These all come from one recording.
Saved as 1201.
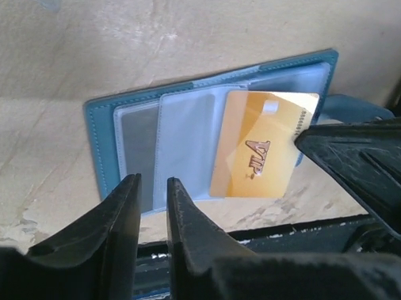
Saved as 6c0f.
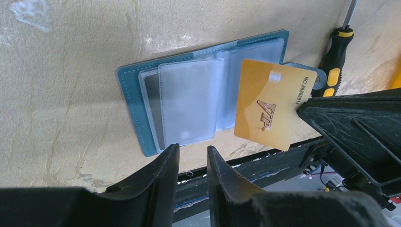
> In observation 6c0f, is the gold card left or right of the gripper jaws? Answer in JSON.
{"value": "right"}
